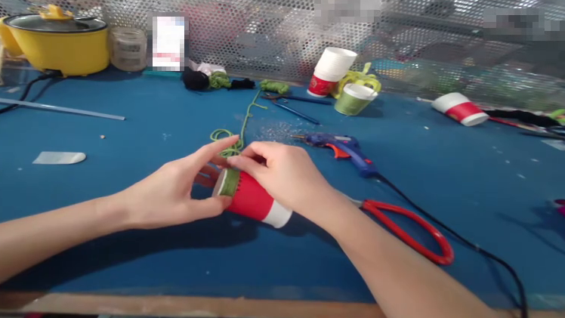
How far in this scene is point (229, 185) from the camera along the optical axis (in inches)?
10.23

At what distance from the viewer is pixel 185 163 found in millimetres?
232

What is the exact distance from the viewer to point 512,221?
0.45m

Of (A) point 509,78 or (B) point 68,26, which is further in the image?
(A) point 509,78

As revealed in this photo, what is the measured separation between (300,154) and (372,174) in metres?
0.21

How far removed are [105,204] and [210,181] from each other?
0.13 m

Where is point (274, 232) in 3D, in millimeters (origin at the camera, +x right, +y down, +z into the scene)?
(-13, 107, 313)

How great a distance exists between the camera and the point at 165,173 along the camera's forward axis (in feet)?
0.73

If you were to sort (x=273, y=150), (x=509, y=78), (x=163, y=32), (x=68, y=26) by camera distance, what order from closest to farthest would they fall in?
(x=273, y=150) → (x=68, y=26) → (x=163, y=32) → (x=509, y=78)

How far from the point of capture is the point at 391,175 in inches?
17.76

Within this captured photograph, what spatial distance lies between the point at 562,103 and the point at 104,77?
1.41m

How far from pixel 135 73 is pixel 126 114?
0.21 meters

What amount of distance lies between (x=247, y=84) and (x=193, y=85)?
0.14 m

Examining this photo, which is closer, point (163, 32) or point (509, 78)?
point (163, 32)

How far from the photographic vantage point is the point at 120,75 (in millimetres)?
458

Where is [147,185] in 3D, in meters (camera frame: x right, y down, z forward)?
(-0.121, 0.033, 0.213)

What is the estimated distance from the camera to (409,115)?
656mm

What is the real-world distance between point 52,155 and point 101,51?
32.7 centimetres

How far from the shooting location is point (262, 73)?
0.62 meters

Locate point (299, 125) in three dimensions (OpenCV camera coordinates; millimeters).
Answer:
(32, -88, 488)

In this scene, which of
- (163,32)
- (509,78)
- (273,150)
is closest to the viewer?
(273,150)

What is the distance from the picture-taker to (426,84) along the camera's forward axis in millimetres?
841
